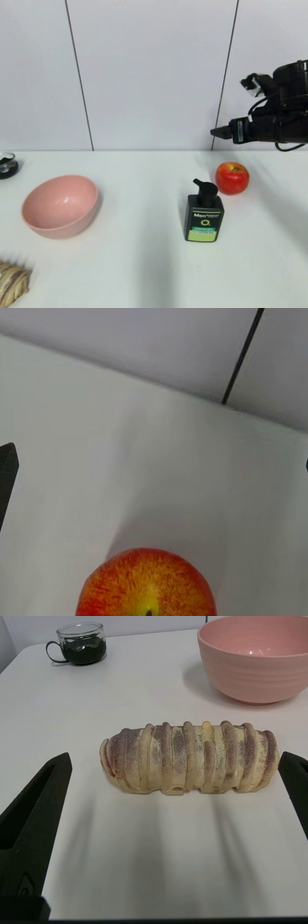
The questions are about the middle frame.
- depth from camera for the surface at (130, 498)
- around 12.1 inches
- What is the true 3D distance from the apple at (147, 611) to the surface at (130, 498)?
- around 6.1 inches
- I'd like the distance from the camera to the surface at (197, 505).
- around 12.2 inches
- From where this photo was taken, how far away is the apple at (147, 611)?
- around 6.2 inches
